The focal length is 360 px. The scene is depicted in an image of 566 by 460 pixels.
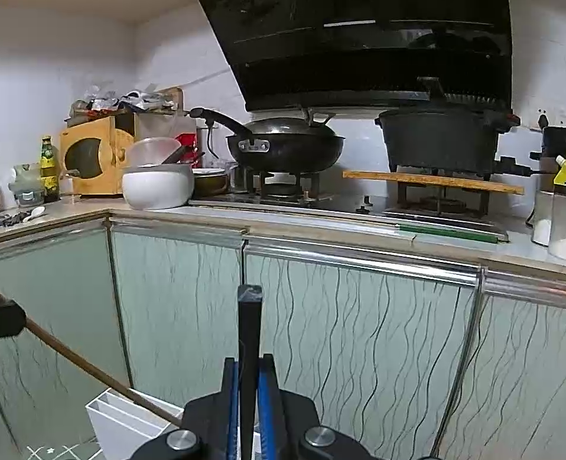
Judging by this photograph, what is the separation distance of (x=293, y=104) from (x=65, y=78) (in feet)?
3.145

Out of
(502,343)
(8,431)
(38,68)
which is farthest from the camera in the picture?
(38,68)

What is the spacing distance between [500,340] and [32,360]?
102.8 centimetres

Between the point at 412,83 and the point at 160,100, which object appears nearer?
the point at 412,83

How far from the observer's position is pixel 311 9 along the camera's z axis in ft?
2.974

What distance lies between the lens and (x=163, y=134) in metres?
1.216

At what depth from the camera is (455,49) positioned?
2.670 feet

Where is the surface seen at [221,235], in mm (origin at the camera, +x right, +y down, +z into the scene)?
(-127, 11, 742)

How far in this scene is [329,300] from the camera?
25.49 inches

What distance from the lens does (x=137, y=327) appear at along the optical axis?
3.105ft

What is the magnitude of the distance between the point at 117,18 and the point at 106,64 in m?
0.263

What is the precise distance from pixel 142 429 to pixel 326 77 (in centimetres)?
107.0

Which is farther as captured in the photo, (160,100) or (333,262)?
(160,100)

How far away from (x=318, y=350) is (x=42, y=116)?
1.343 metres

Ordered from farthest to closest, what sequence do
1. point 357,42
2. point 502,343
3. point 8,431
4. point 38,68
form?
point 38,68 → point 357,42 → point 8,431 → point 502,343

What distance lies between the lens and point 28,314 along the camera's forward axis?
714 mm

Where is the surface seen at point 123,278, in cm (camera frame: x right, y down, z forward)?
(-44.2, 12.7, 93.6)

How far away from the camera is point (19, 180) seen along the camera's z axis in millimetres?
1092

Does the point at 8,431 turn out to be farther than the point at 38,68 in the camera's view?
No

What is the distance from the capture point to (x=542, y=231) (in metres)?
0.555

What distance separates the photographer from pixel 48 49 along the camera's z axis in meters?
1.148

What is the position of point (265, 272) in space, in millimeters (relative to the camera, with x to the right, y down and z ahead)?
(-34, 82, 704)

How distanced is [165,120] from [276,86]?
0.407 m
